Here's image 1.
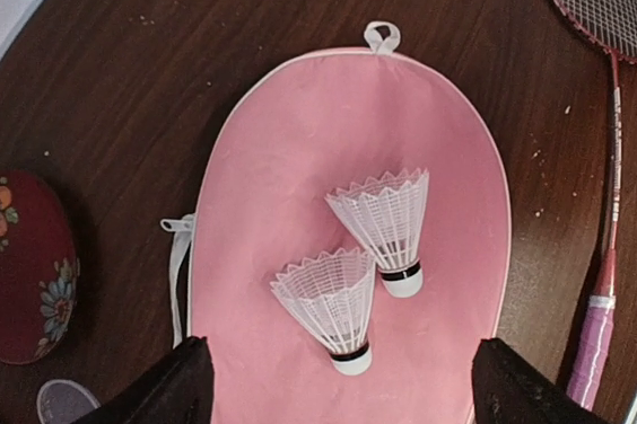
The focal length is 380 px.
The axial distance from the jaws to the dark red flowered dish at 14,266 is 10 cm.
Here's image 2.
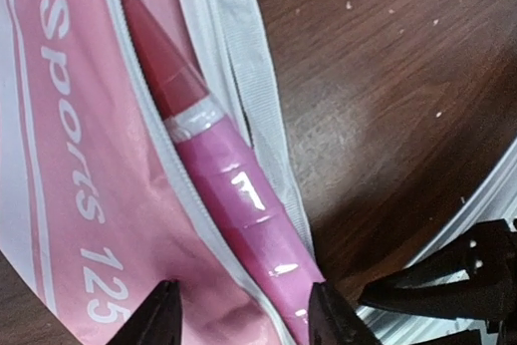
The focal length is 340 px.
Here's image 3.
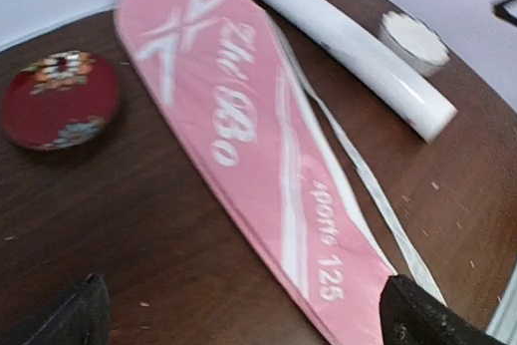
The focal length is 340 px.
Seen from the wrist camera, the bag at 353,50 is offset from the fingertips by 16 cm to the right.
